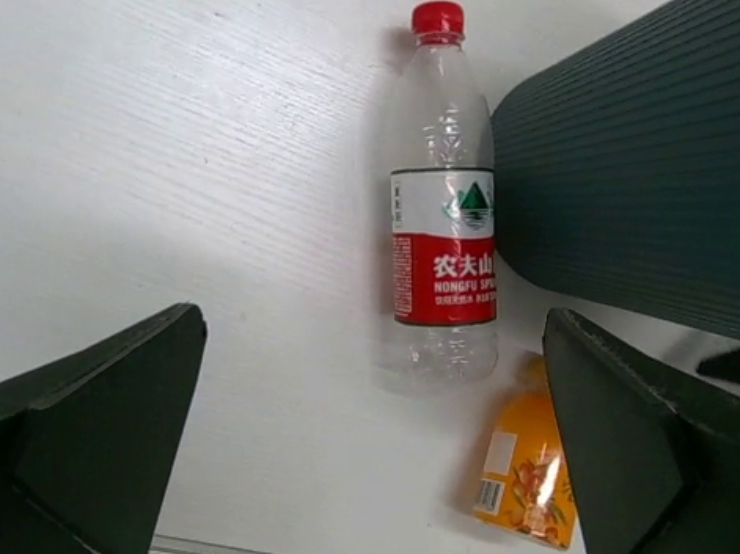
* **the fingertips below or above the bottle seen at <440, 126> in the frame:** below
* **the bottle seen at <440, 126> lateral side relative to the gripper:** right
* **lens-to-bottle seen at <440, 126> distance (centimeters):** 35.5
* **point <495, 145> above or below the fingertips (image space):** above
